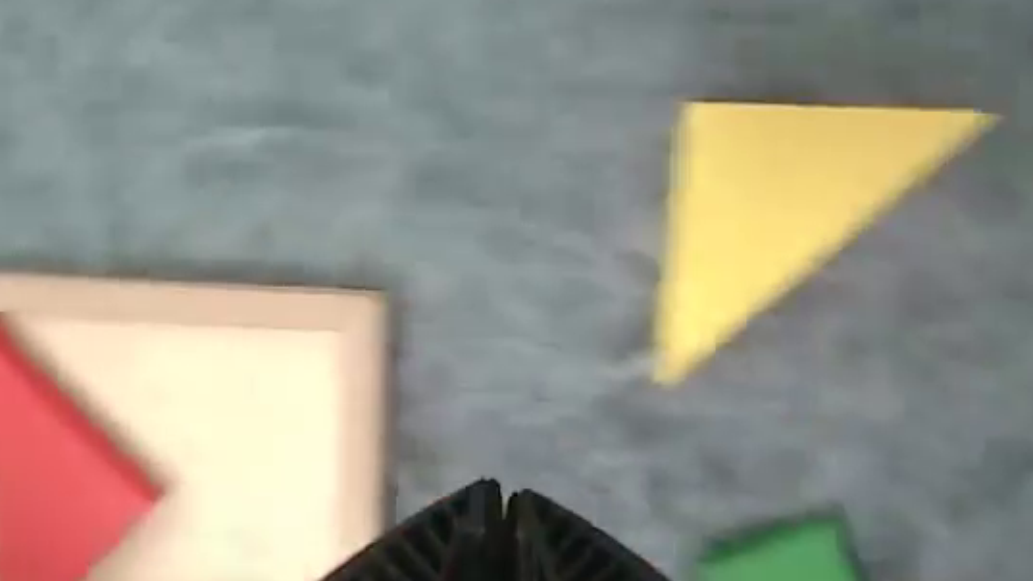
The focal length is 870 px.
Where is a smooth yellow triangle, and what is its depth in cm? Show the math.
Position in the image: (774, 181)
Opposite edges: (707, 104), (830, 255)
Size in the image = √((830 − 707)² + (255 − 104)²) = 195 px
Actual size ≈ 4.5 cm
Depth = focal length × actual size ÷ size in the image = 870 × 4.5 ÷ 195 = 20.1 cm
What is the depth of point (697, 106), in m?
0.202
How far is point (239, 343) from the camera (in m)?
0.242
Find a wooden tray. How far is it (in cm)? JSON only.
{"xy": [245, 391], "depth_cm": 24.4}
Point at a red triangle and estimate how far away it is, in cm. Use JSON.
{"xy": [64, 493], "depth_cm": 24.8}
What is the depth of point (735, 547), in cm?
23.7
